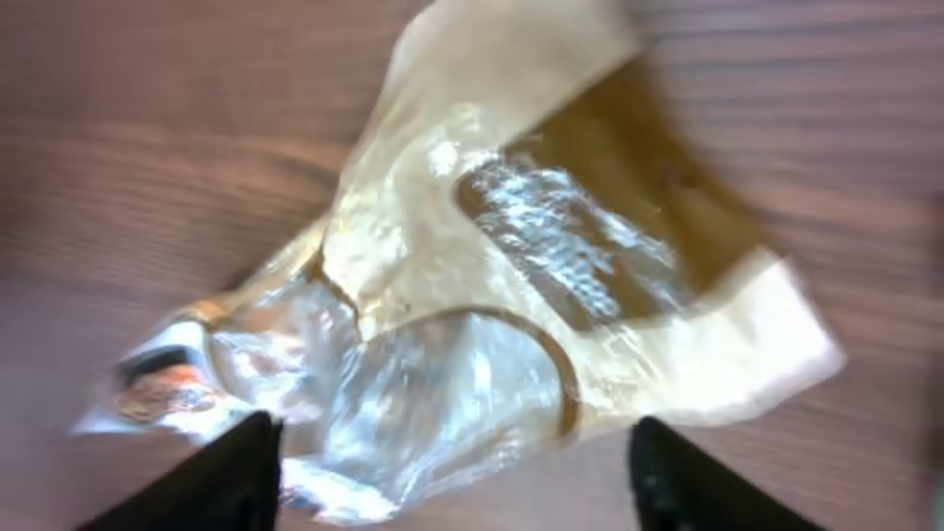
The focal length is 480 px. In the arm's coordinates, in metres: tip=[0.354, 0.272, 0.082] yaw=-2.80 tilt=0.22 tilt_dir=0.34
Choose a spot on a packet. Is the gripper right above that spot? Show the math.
Packet: pixel (536, 289)
Spot straight below the gripper: (520, 268)
Offset right in the picture ~ 0.006 m
Offset up in the picture ~ -0.008 m
Picture right, in the arm's axes = (cos(yaw), sin(yaw)) = (cos(-2.80), sin(-2.80)) = (-0.942, -0.335)
Picture up, in the arm's axes = (-sin(yaw), cos(yaw)) = (0.335, -0.942)
Move = offset right * picture right + offset up * picture up = 0.006 * (-0.942, -0.335) + (-0.008) * (0.335, -0.942) = (-0.008, 0.006) m
New position = tip + move = (0.354, 0.272) + (-0.008, 0.006) = (0.346, 0.278) m
Distance to move = sqrt((-0.008)**2 + 0.006**2) = 0.010 m
Lined up (within 0.02 m)? 0.010 < 0.02, so yes
